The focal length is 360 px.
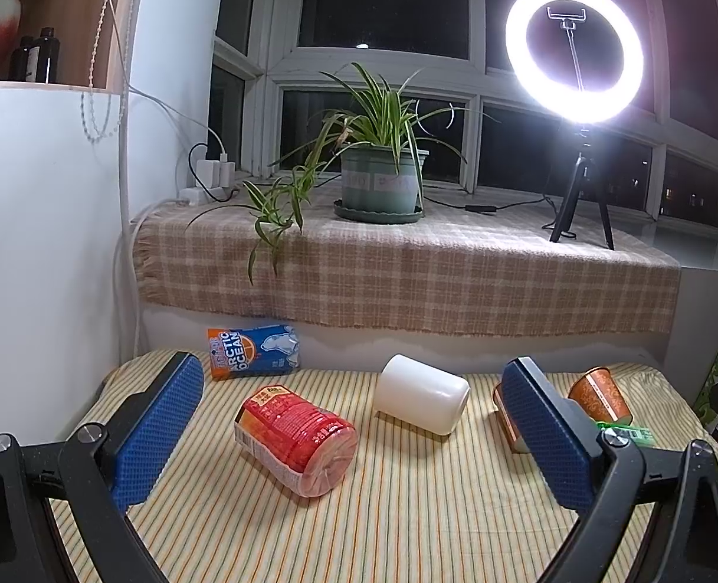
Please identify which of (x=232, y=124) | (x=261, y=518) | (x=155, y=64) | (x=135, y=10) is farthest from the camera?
(x=232, y=124)

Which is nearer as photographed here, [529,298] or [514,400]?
[514,400]

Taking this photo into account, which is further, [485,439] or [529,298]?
[529,298]

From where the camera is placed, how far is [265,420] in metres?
0.306

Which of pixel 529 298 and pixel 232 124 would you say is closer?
pixel 529 298

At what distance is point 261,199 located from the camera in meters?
0.437

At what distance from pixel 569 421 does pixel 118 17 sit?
0.610 metres

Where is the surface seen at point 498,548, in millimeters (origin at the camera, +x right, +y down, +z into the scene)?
(124, 232, 247)

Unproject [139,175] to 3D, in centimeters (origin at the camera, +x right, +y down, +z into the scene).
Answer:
(-34.5, -17.5, 47.5)

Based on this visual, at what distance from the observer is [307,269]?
478 mm

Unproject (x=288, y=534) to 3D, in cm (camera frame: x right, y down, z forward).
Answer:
(-5.8, 21.3, 26.1)

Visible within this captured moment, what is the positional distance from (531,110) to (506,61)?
192 mm

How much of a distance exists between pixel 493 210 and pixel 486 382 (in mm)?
387

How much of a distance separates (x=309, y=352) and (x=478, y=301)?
25.2 cm

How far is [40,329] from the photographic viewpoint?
0.998ft

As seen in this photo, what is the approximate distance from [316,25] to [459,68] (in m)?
0.501

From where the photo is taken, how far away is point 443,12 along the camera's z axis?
36.84 inches

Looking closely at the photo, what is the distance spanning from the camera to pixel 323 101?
110.1 cm

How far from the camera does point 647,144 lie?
1.064 m

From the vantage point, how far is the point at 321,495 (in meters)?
0.308

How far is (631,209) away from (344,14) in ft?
4.456

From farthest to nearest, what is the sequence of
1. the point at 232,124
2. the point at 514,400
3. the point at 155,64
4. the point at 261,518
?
the point at 232,124, the point at 155,64, the point at 261,518, the point at 514,400

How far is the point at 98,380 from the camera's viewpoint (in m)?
0.425
